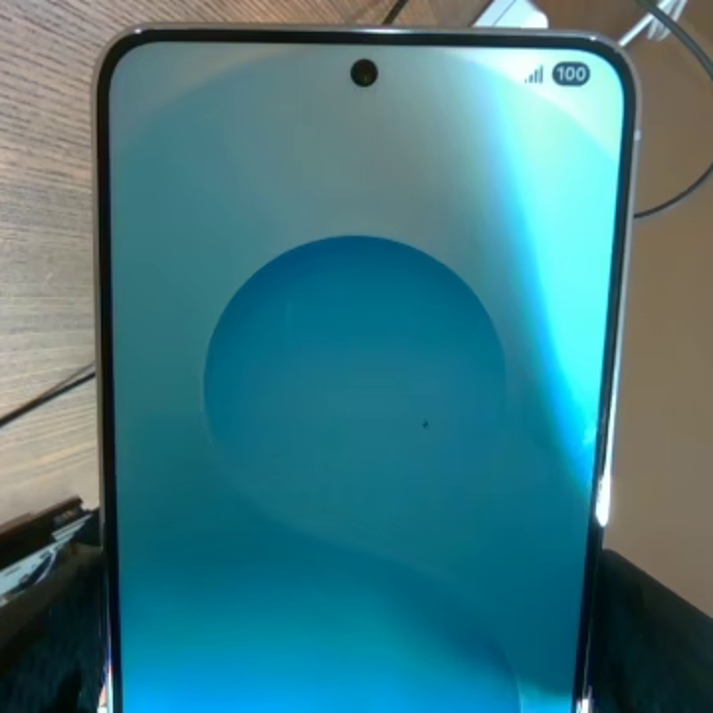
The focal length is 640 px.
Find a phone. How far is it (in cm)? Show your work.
Position in the image: (367, 179)
Endpoints: (100, 370), (614, 370)
Apparent size = 614 - 100 = 514 px
Real size ≈ 6.8 cm
Depth = focal length × real size / apparent size = 640 × 6.8 / 514 = 8.5 cm
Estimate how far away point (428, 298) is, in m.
0.084
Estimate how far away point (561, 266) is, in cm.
8.3
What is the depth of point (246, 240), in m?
0.083
